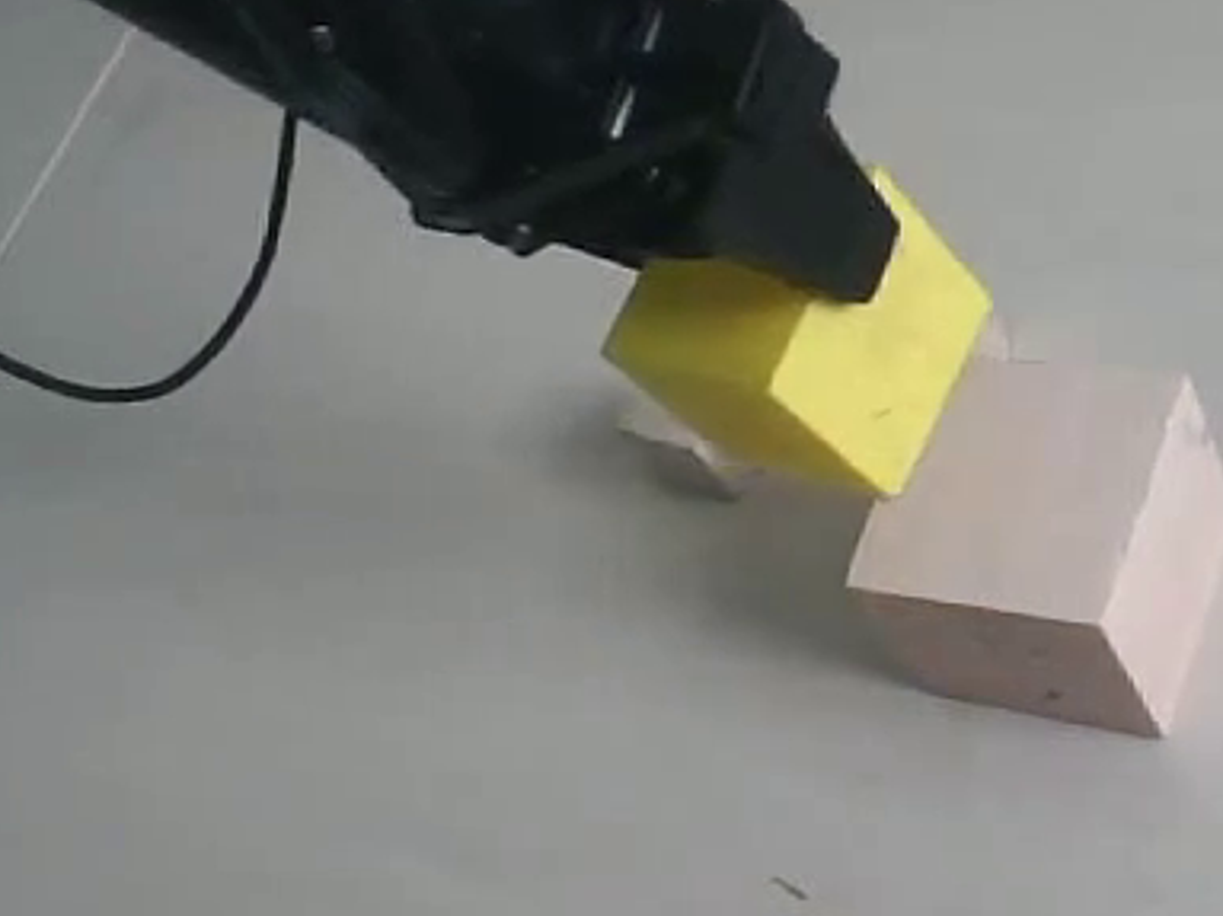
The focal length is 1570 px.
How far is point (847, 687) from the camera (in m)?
0.536
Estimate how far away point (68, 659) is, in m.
0.726
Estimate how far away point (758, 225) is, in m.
0.347
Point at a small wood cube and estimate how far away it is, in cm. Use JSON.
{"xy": [1039, 576], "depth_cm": 43.1}
